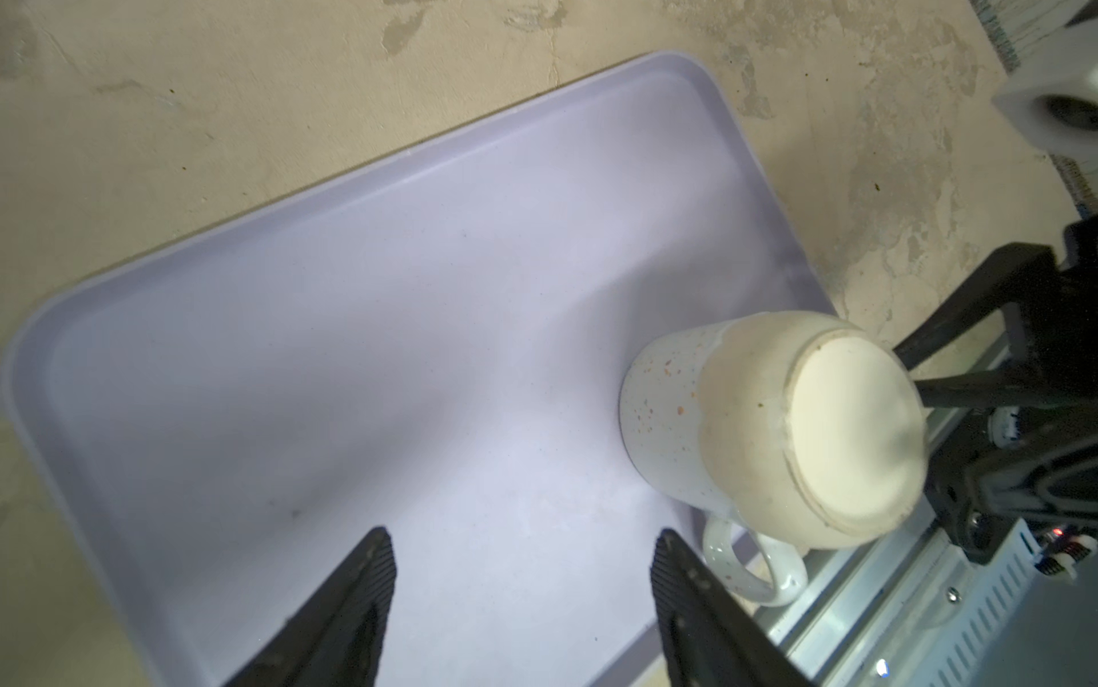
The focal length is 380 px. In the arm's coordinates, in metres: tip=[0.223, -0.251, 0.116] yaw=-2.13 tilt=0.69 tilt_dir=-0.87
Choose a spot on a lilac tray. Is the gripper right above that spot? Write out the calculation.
Lilac tray: at (360, 361)
Spot straight below the gripper: (472, 481)
Gap right in the image ≈ -0.055 m
Gap up in the image ≈ 0.054 m
Image right, in the arm's axes = (cos(yaw), sin(yaw)) = (cos(-2.13), sin(-2.13)) = (-0.531, -0.848)
Image up, in the arm's axes = (-sin(yaw), cos(yaw)) = (0.848, -0.531)
Move = gap right × image right + gap up × image up = -0.055 × (-0.531, -0.848) + 0.054 × (0.848, -0.531) = (0.075, 0.018) m
New position = tip + move = (0.223, -0.251) + (0.075, 0.018) = (0.298, -0.233) m
Length of the move = √(0.075² + 0.018²) = 0.077 m
Lined up (within 0.02 m)? 0.077 ≥ 0.02, so no
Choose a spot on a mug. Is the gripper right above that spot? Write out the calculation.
Mug: at (772, 409)
Spot straight below the gripper: (472, 481)
Gap right in the image ≈ 0.092 m
Gap up in the image ≈ 0.033 m
Image right, in the arm's axes = (cos(yaw), sin(yaw)) = (cos(-2.13), sin(-2.13)) = (-0.531, -0.848)
Image up, in the arm's axes = (-sin(yaw), cos(yaw)) = (0.848, -0.531)
Move = gap right × image right + gap up × image up = 0.092 × (-0.531, -0.848) + 0.033 × (0.848, -0.531) = (-0.021, -0.096) m
New position = tip + move = (0.223, -0.251) + (-0.021, -0.096) = (0.202, -0.347) m
Length of the move = √((-0.021)² + (-0.096)²) = 0.098 m
Lined up (within 0.02 m)? 0.098 ≥ 0.02, so no
